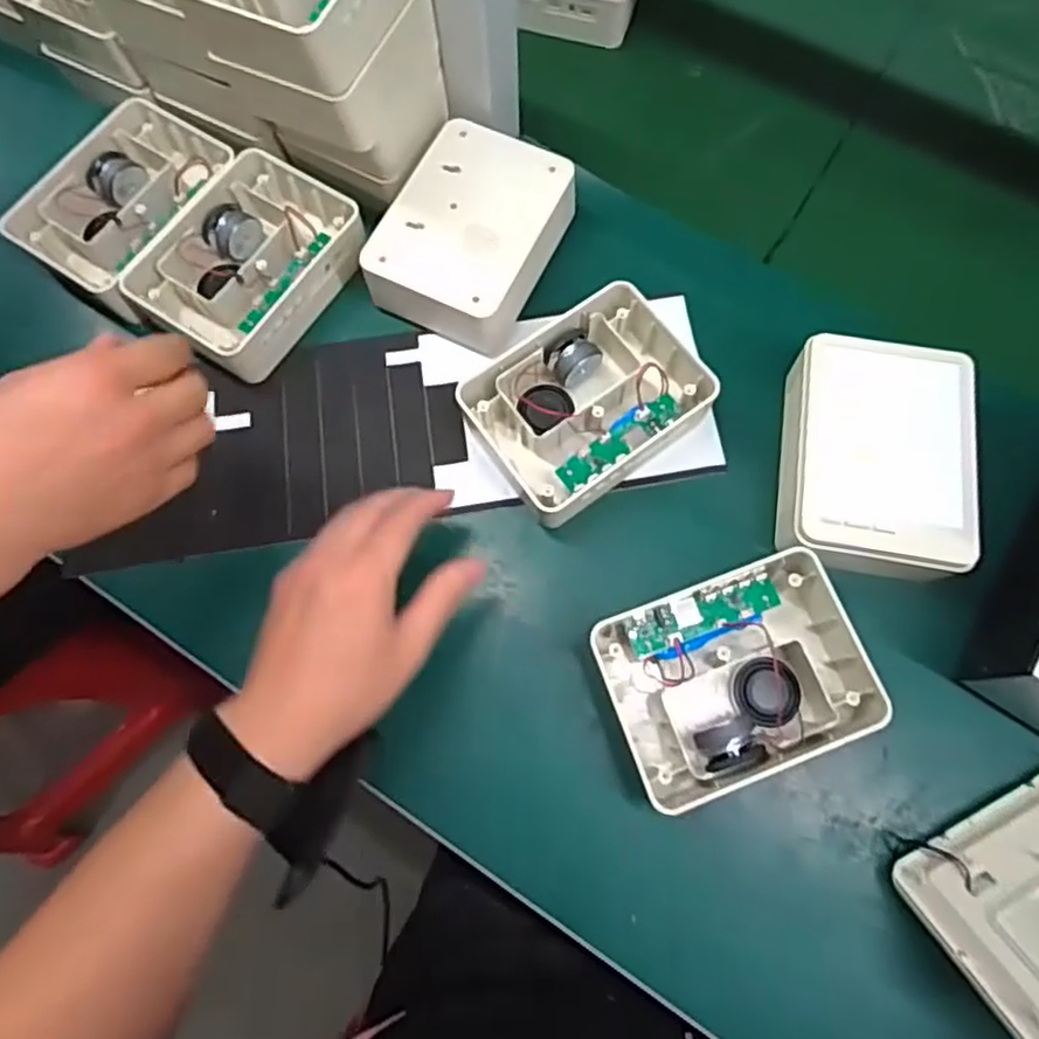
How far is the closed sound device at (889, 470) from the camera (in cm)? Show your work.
Endpoints: (879, 340), (881, 576)
True size: about 14.8 cm
Size in the image = sqrt((881 - 879)^2 + (576 - 340)^2) = 236 px
Focal length: about 760 px
Distance from the camera = focal length * true size / size in the image = 760 * 14.8 / 236 = 47.7 cm
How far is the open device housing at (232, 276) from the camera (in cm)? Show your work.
Endpoints: (329, 186), (193, 348)
True size: about 15.2 cm
Size in the image = sqrt((329 - 193)^2 + (348 - 186)^2) = 212 px
Distance from the camera = focal length * true size / size in the image = 760 * 15.2 / 212 = 54.5 cm
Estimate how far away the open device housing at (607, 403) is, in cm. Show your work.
Endpoints: (496, 465), (677, 337)
True size: about 14.8 cm
Size in the image = sqrt((677 - 496)^2 + (465 - 337)^2) = 222 px
Distance from the camera = focal length * true size / size in the image = 760 * 14.8 / 222 = 50.7 cm
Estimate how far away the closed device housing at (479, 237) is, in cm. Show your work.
Endpoints: (521, 140), (421, 327)
True size: about 15.2 cm
Size in the image = sqrt((521 - 421)^2 + (327 - 140)^2) = 212 px
Distance from the camera = focal length * true size / size in the image = 760 * 15.2 / 212 = 54.5 cm
